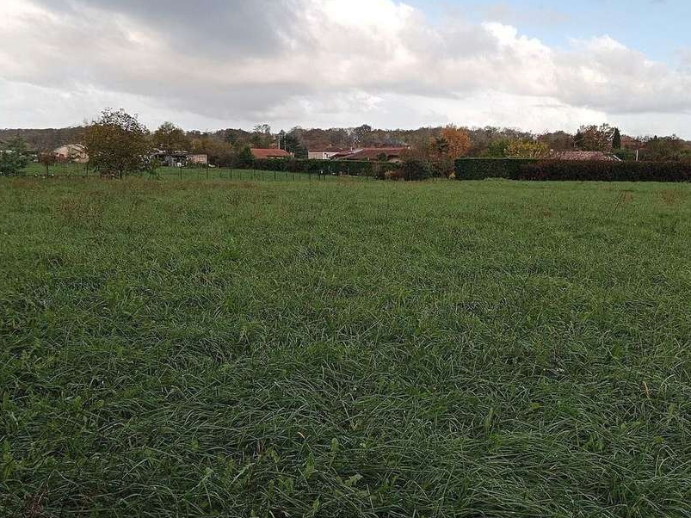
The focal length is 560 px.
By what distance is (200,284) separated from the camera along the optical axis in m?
4.61

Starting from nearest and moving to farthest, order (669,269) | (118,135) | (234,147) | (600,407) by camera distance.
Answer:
(600,407) < (669,269) < (118,135) < (234,147)

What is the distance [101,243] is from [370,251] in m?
2.91

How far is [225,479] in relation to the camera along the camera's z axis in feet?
6.84

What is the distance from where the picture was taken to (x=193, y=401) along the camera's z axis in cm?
268

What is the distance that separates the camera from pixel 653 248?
6.17 metres

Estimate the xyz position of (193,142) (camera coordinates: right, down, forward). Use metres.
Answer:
(-20.75, -16.08, 78.52)

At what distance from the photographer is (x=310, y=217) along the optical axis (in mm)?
8641

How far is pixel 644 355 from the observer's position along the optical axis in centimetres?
301

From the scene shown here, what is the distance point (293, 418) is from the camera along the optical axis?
2.49 metres

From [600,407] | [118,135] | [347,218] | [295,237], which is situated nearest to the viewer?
[600,407]

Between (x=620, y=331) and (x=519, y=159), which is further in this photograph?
(x=519, y=159)

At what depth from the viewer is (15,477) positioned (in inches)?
86.5

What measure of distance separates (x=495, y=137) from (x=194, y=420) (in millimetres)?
73812

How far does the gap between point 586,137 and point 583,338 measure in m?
66.1

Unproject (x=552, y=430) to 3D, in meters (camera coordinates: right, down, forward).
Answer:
(0.89, 0.73, 2.32)

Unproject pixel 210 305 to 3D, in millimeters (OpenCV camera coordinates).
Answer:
(-944, 323, 4050)

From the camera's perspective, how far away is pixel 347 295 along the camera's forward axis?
428 cm

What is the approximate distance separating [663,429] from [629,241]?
4.92 meters

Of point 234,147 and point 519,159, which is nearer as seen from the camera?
point 519,159

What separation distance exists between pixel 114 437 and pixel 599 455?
1965 millimetres

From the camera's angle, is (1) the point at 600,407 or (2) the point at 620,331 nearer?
(1) the point at 600,407

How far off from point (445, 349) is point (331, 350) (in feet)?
2.13
